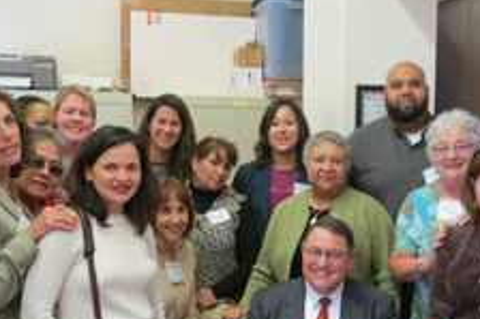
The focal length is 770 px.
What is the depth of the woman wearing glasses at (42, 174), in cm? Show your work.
Edges: (42, 127), (30, 222)
Physical size ≈ 32.6 cm
Size in the image = √((42 − 30)² + (222 − 127)²) = 96 px
Distance from the camera = focal length × physical size / size in the image = 770 × 32.6 / 96 = 261.5 cm
